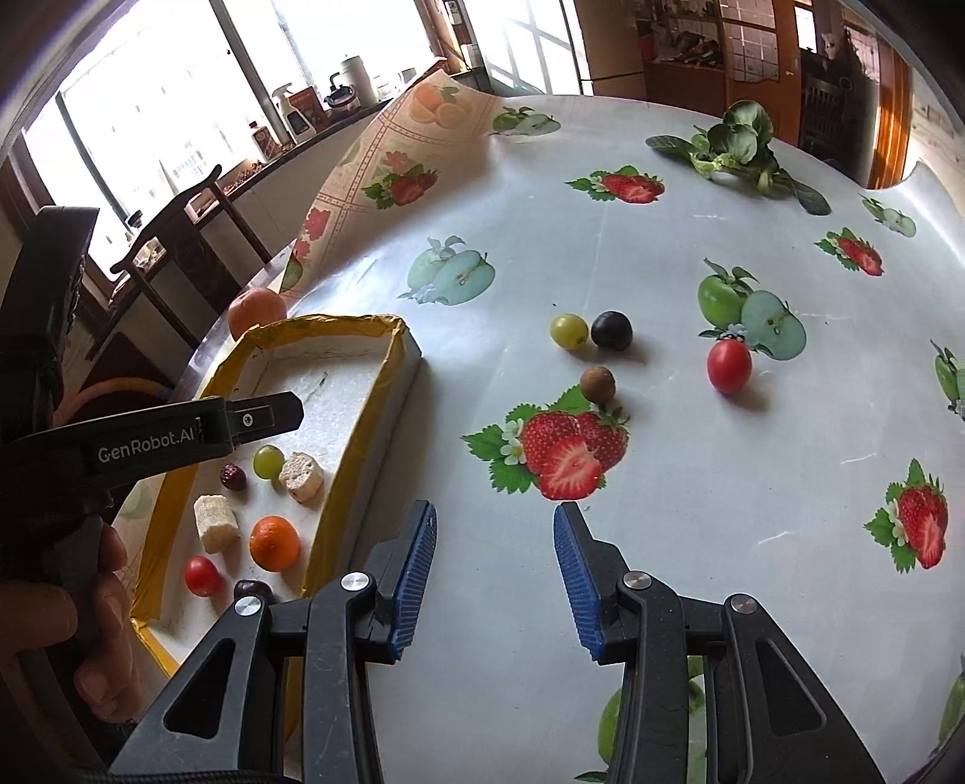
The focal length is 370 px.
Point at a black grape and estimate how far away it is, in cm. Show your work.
Location: (611, 328)
Edges: (611, 310), (611, 351)
Apparent size = 351 - 310 = 41 px
Physical size: about 2.6 cm
Depth = focal length * physical size / apparent size = 370 * 2.6 / 41 = 23.5 cm
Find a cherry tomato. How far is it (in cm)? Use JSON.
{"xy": [728, 366], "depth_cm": 18.5}
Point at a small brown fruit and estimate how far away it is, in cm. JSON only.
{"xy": [597, 383], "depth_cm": 20.6}
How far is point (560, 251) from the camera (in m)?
0.284
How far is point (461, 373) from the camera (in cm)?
25.8
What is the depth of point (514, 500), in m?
0.199
